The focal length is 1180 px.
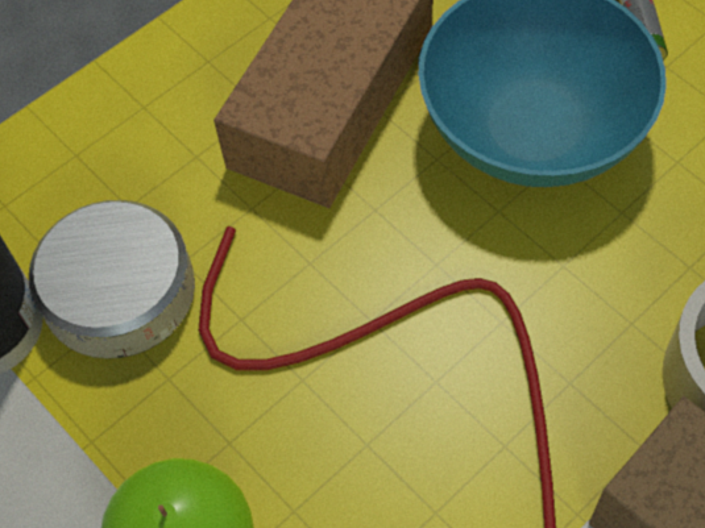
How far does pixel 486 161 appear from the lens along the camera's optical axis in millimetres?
641

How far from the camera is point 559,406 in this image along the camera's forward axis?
62.7 centimetres

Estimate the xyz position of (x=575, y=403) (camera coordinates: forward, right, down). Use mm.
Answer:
(627, 120, 75)

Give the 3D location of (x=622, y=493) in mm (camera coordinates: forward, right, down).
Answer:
(544, 126, 107)

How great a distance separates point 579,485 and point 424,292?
0.452ft

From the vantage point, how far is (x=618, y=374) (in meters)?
0.63

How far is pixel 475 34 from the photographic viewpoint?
71.5 cm

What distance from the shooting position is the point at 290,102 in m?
0.67

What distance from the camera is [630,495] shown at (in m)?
0.54

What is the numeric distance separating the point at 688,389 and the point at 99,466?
12.09 inches

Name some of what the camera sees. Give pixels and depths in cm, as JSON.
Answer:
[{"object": "can", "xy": [112, 278], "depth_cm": 63.8}, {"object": "box", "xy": [684, 497], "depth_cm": 54.1}]

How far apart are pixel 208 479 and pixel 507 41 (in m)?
0.34

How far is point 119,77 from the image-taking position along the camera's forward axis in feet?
2.45

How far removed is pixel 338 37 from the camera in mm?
691
